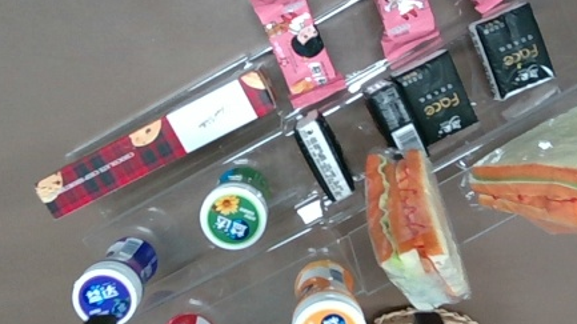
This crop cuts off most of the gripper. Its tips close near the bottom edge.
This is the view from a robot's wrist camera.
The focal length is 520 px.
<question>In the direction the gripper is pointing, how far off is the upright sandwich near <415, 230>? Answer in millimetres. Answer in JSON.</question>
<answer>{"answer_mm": 195}</answer>
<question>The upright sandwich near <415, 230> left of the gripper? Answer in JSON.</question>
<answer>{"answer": false}</answer>
